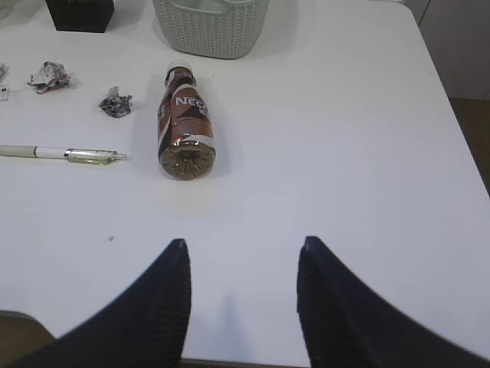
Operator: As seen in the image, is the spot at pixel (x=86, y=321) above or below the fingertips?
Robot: below
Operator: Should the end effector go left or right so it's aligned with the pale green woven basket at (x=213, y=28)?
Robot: left
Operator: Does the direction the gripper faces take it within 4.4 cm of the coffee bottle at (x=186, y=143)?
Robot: no
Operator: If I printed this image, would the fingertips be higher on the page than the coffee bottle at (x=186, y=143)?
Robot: no
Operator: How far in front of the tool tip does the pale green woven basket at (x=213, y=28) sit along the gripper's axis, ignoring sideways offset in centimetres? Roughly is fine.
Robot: 43
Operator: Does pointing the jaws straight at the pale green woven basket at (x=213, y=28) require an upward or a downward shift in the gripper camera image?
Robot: up
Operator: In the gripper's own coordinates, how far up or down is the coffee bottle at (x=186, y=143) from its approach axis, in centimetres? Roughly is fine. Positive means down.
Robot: 5
